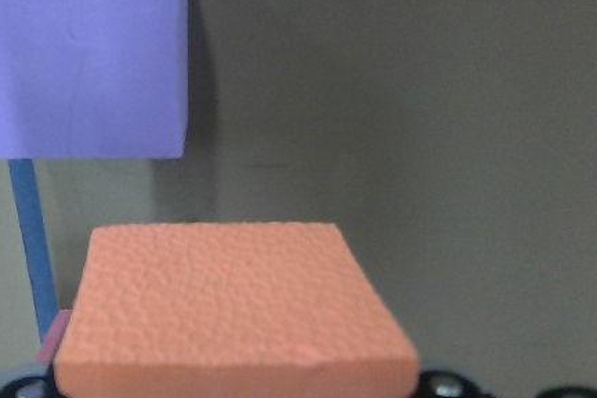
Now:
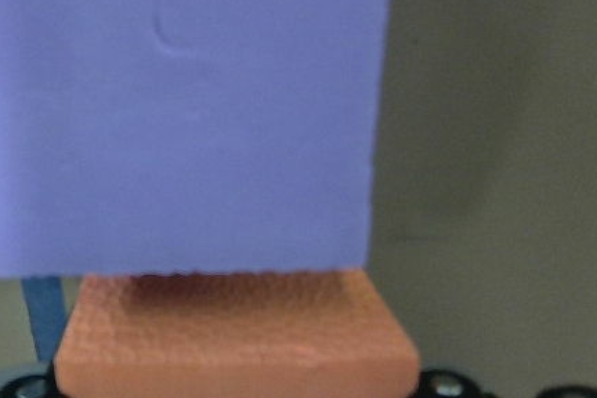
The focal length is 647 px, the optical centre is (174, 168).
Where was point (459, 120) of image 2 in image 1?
[288, 93]
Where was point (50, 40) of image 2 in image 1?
[19, 36]
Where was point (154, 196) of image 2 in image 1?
[70, 115]
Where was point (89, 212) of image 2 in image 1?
[38, 122]
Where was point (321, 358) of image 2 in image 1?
moved
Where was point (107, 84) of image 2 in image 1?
[46, 58]
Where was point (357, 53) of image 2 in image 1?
[166, 45]
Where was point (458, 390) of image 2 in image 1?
on the gripper
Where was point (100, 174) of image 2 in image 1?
[43, 103]
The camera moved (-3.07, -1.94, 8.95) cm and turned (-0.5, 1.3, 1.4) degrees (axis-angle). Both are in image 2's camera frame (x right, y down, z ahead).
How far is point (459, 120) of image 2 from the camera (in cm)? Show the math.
Match in image 1: (288, 93)
Lens distortion: small
Corrected for the turn = (288, 93) rotated by (0.5, -1.3, -1.4) degrees = (271, 85)
Shift in x = 271 - 459 = -188 px
Pixels from centre = 271 - 174 = 97 px
Depth = (focal length * move right - pixels from centre * move ahead) / shift = (647 * (-3.07) - 97 * 8.95) / (-188) = (-1986.29 - 868.15) / (-188) = -2854.44 / (-188) = 15.2 cm
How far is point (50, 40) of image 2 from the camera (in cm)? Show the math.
Match in image 1: (19, 36)
Lens distortion: small
Corrected for the turn = (19, 36) rotated by (0.5, -1.3, -1.4) degrees = (0, 33)
Shift in x = 0 - 50 = -50 px
Pixels from centre = 0 - 174 = -174 px
Depth = (focal length * move right - pixels from centre * move ahead) / shift = (647 * (-3.07) - (-174) * 8.95) / (-50) = (-1986.29 - (-1557.3)) / (-50) = -428.99 / (-50) = 8.6 cm
